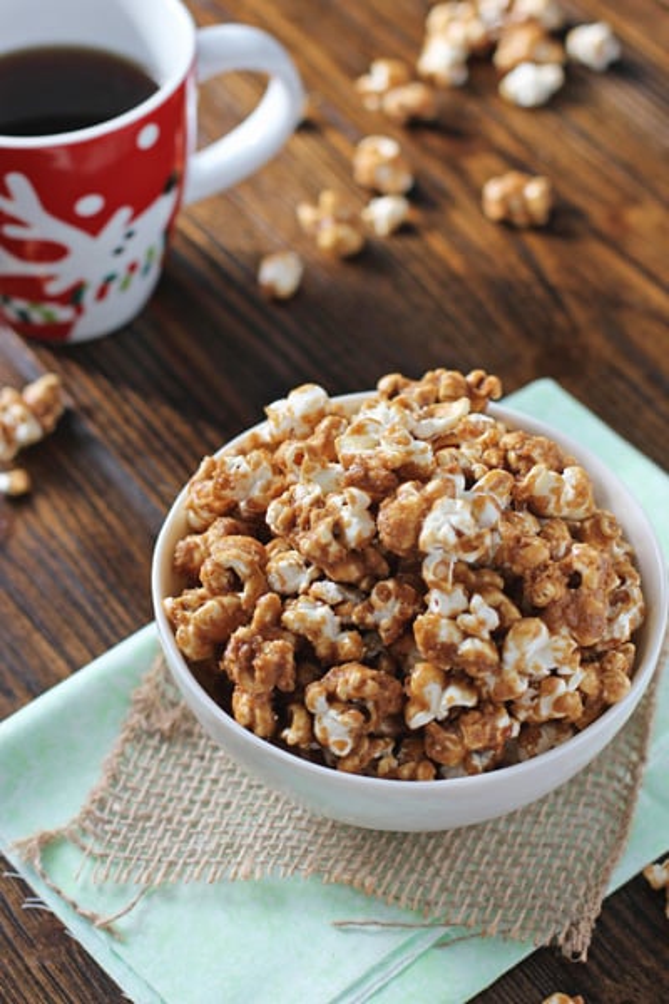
To grasp the mug handle at [258, 122], what opening width is needed? Use a full sentence. The physical width of the mug handle at [258, 122] comes out to 4.0 cm.
Judging by the image, how wide do you think the popcorn piece at [260, 666] is? Use a full sentence. Measured across, the popcorn piece at [260, 666] comes to 2.0 cm.
the depth at the popcorn piece at [260, 666]? Use a full sentence. The distance from the camera to the popcorn piece at [260, 666] is 60.6 cm.
dist the caramel coated popcorn at [405, 584] to the mug handle at [258, 122]? Use a full sentence. The actual distance between the caramel coated popcorn at [405, 584] and the mug handle at [258, 122] is close to 27.5 cm.
